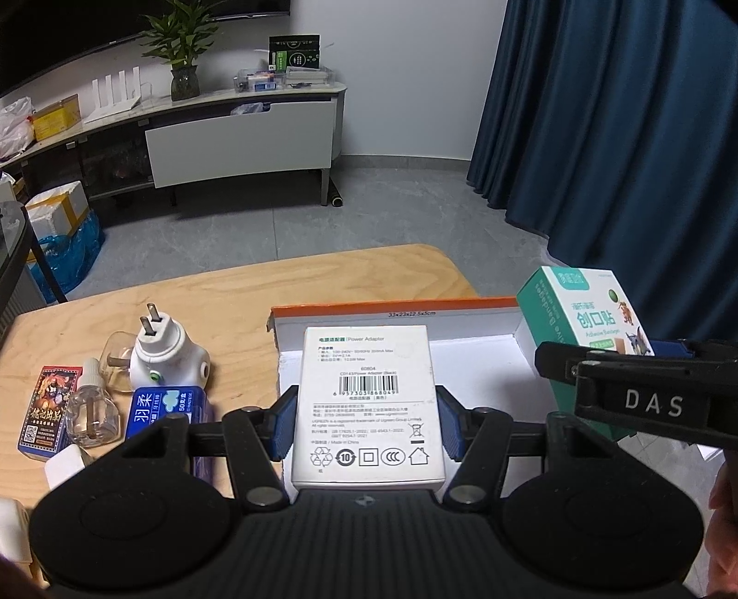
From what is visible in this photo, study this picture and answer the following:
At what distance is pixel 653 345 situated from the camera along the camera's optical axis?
0.498ft

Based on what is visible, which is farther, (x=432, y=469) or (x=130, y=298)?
(x=130, y=298)

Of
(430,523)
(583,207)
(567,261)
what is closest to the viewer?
(430,523)

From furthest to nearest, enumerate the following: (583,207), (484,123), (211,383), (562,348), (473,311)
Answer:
(484,123), (583,207), (473,311), (211,383), (562,348)

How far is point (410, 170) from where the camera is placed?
5.322 ft

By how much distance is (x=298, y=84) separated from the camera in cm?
100.2

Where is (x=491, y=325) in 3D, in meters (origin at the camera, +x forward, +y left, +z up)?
(0.304, -0.115, -0.010)

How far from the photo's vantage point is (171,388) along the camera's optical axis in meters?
0.212

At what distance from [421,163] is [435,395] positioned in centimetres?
170.3

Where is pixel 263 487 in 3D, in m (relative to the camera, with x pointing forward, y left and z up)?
(0.063, 0.022, -0.036)

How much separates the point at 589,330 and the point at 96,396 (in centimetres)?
33.6

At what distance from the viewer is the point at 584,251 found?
1050 mm

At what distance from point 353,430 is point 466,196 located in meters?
1.550

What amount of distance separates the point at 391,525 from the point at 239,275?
34.2 centimetres

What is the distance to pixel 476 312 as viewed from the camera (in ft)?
0.954

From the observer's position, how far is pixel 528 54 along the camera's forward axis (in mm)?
945

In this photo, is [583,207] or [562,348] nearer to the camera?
[562,348]

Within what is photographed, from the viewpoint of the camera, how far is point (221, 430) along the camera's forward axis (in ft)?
0.291

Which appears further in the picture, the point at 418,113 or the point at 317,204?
the point at 418,113

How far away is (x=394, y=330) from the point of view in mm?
160

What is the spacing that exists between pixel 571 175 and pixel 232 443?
1.366m

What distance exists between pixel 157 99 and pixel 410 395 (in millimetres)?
1450

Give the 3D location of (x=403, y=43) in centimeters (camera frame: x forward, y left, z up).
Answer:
(112.6, -15.4, 115.9)
